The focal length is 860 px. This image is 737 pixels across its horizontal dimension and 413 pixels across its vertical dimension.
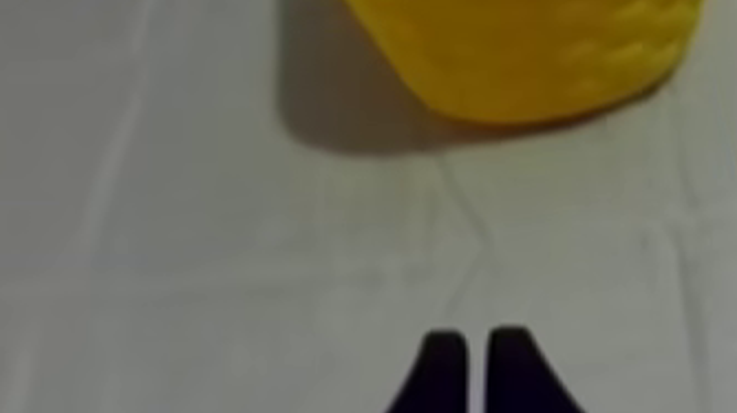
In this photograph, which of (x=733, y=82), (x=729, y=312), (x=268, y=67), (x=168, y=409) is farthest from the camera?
(x=268, y=67)

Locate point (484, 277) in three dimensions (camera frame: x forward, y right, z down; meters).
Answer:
(0.346, 0.047, 0.029)

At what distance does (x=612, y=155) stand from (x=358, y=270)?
0.123 metres

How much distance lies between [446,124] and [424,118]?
0.044 feet

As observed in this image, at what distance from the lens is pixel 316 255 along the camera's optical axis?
376 mm

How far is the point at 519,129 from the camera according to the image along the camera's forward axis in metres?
0.396

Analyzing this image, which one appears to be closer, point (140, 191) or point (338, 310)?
point (338, 310)

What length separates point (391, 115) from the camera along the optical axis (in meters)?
0.422

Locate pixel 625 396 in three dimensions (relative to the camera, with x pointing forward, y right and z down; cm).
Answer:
(29.4, 9.2, 6.9)

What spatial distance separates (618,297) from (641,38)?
0.113 m

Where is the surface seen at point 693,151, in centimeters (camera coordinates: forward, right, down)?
(36.1, 14.4, -2.4)

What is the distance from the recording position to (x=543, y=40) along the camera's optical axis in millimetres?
338

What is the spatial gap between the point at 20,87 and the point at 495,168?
33.4 centimetres

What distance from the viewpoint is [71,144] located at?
18.77 inches

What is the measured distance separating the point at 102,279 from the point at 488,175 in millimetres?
190

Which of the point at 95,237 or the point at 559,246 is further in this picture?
the point at 95,237

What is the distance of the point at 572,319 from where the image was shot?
1.058 ft

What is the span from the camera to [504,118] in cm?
38.1

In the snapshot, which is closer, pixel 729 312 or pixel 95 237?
pixel 729 312

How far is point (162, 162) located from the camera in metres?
0.445

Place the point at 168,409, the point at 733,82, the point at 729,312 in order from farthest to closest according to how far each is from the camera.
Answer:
the point at 733,82 > the point at 168,409 > the point at 729,312

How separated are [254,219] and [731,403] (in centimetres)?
22.7

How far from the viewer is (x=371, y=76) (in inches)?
17.53
